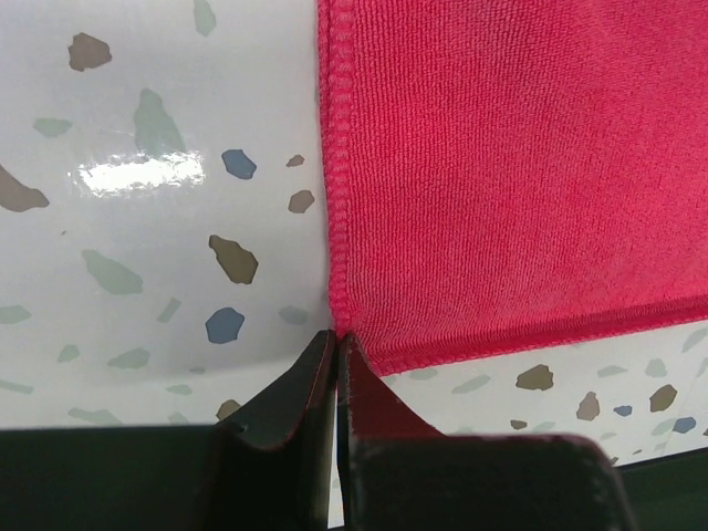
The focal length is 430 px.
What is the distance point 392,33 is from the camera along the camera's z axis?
112mm

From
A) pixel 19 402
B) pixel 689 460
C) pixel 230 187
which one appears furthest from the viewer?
pixel 689 460

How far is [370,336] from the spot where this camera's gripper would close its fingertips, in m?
0.014

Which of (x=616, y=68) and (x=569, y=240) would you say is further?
(x=569, y=240)

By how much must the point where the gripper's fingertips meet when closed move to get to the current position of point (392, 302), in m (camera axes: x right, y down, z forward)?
(0.019, -0.013, 0.002)

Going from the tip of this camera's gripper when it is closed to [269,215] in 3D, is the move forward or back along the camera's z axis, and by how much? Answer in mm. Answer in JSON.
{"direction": "back", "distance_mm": 18}

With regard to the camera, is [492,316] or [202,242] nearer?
[202,242]

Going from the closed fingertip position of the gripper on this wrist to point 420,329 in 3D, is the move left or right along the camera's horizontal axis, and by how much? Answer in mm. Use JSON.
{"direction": "right", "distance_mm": 30}

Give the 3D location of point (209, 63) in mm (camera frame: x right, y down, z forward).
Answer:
(-38, -52, 108)

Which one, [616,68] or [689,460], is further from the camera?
[689,460]

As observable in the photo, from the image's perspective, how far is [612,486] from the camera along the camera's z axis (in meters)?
0.032

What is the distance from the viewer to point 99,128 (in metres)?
0.111

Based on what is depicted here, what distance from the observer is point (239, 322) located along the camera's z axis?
0.484ft

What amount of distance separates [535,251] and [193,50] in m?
0.122

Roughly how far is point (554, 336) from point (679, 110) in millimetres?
88

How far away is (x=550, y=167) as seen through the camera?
5.41 inches

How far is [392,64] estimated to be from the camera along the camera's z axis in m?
0.116

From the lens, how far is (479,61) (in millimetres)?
119

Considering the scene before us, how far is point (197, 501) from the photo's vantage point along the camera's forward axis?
0.100 feet

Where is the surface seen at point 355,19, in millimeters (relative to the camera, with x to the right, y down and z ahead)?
(-1, -63, 108)

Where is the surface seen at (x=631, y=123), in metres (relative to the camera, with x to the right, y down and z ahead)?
(0.085, -0.046, 0.135)

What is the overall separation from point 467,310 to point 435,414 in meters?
0.057

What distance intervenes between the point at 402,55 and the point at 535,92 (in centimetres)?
4.2

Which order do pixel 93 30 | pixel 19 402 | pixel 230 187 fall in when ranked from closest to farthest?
pixel 93 30 < pixel 230 187 < pixel 19 402

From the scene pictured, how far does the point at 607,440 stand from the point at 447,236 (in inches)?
6.37

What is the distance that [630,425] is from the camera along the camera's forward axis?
0.716 feet

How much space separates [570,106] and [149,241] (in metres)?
0.133
